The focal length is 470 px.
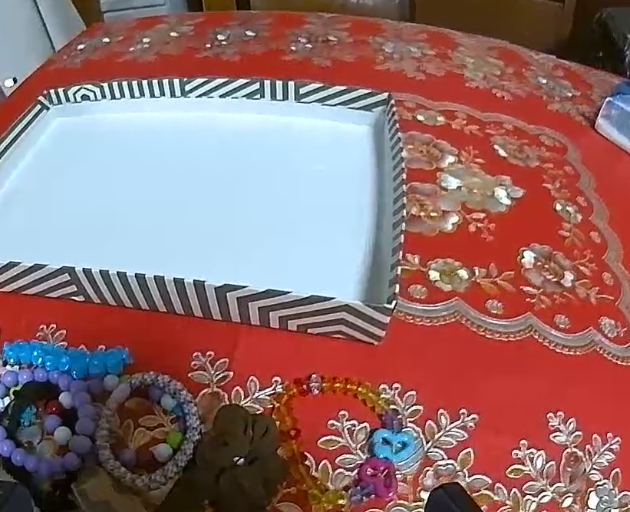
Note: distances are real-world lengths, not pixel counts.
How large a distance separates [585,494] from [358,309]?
16.4 centimetres

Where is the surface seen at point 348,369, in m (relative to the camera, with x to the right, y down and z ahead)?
(0.019, 0.060, 0.248)

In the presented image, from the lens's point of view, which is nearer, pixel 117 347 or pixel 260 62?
pixel 117 347

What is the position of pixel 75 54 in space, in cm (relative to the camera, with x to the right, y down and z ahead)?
(-30.3, -29.1, 54.7)

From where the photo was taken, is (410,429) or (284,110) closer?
(410,429)

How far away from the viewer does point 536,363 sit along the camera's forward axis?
0.852 ft

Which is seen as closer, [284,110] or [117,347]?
[117,347]

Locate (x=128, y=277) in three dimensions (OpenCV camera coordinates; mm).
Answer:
(-98, 10, 237)

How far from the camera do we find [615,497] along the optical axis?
8.06 inches

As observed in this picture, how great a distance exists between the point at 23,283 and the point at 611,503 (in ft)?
1.233

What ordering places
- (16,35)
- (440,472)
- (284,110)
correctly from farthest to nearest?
(16,35) → (284,110) → (440,472)

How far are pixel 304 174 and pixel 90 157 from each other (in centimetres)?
18.1

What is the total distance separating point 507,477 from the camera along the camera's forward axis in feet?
0.694

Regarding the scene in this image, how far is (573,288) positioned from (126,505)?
31.0 cm

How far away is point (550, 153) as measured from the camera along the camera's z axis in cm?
41.8

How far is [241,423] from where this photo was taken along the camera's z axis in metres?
0.197

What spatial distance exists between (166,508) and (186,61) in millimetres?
475

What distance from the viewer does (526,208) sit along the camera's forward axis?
356 mm

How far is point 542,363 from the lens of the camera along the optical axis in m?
0.260

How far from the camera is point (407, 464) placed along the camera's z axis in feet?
0.702

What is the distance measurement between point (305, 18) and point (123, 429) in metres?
0.593

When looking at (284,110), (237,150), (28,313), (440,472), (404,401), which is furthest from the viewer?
(284,110)

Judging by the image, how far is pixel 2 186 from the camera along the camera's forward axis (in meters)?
0.343
